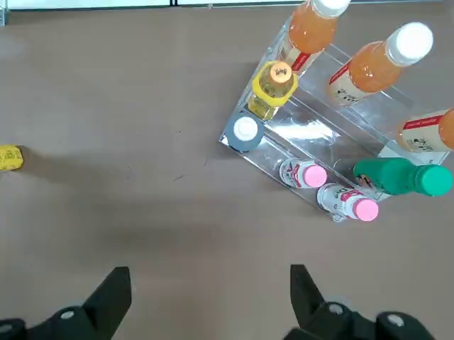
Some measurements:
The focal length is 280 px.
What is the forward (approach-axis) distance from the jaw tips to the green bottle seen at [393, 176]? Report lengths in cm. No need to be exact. 29
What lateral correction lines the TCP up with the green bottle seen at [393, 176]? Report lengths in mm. 275 right
